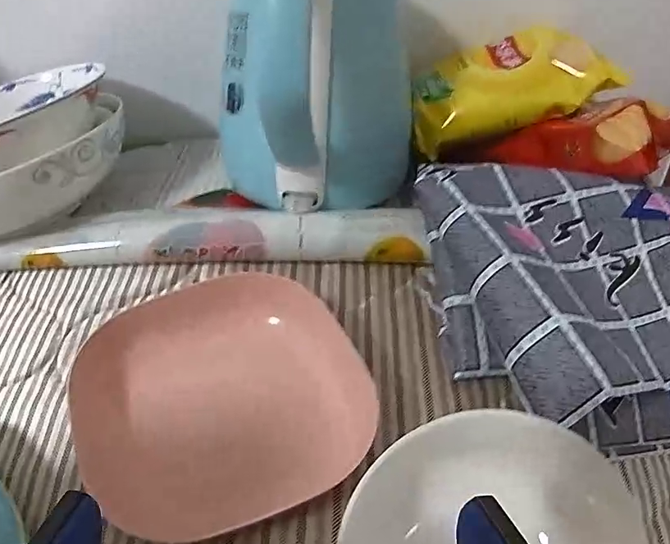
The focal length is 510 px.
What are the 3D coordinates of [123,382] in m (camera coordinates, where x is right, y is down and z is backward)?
(-0.117, 0.059, -0.257)

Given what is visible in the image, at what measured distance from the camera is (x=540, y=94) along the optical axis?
34.7 cm

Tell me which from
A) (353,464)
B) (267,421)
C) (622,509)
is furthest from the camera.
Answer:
(267,421)

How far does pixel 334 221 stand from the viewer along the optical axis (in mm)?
320

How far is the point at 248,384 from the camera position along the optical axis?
0.864ft

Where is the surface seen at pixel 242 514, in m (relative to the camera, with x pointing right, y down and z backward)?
(-0.041, 0.110, -0.209)

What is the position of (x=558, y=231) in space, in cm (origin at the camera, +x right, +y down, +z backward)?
(13.5, -2.8, -28.5)

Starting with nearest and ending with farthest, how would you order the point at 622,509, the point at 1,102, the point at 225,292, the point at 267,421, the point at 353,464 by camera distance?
1. the point at 622,509
2. the point at 353,464
3. the point at 267,421
4. the point at 225,292
5. the point at 1,102

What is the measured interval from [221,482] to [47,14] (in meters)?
0.442

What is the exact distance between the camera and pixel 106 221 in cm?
33.6

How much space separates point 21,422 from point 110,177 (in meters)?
0.254

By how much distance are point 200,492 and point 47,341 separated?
0.149m

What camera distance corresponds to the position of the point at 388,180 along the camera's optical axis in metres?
0.363

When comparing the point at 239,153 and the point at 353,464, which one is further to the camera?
the point at 239,153

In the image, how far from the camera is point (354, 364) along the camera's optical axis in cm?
24.0

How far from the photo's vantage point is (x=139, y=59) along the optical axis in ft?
1.396

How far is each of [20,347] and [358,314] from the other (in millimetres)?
217

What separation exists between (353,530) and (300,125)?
0.664ft

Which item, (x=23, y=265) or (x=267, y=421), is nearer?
(x=267, y=421)

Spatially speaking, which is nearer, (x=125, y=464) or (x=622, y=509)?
(x=622, y=509)

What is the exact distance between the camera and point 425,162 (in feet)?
1.272

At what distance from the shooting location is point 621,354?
220 millimetres

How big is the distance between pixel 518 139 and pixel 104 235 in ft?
1.023
